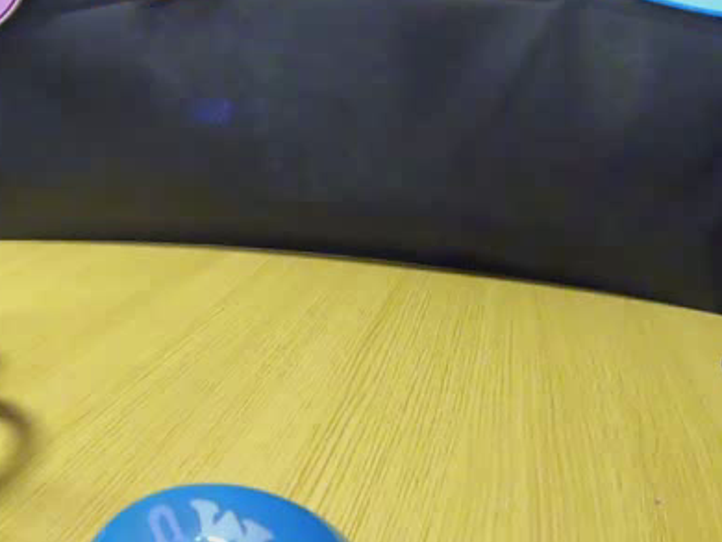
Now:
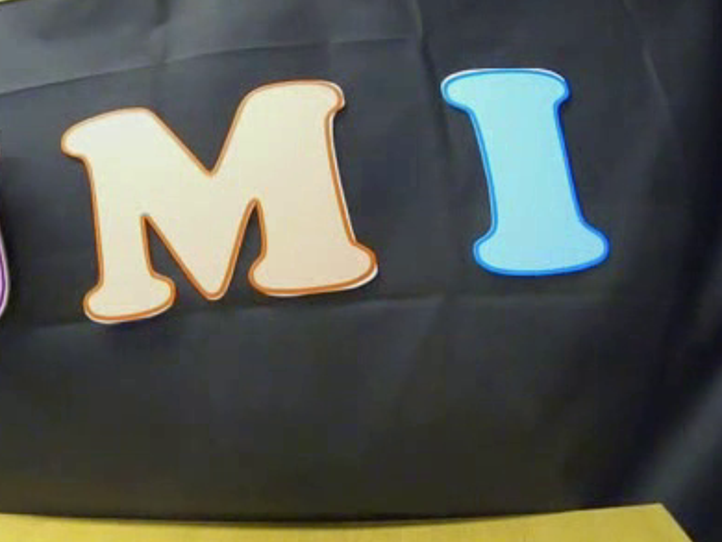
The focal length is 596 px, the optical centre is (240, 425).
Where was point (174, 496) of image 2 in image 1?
[201, 211]
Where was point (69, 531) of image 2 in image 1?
[67, 250]
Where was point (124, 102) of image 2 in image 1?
out of view
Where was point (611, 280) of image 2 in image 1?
out of view
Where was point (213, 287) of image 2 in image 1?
out of view
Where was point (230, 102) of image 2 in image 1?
out of view
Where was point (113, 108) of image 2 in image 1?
out of view
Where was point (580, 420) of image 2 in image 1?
out of view
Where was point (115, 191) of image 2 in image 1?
out of view
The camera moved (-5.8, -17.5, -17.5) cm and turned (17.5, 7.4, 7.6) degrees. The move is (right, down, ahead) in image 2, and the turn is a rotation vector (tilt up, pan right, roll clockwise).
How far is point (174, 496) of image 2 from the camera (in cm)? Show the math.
Match in image 1: (201, 211)
Lens distortion: too large to triangulate
Depth ≈ 84.6 cm
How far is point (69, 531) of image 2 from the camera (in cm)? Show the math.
Match in image 1: (67, 250)
Lens distortion: too large to triangulate
Depth ≈ 87.6 cm
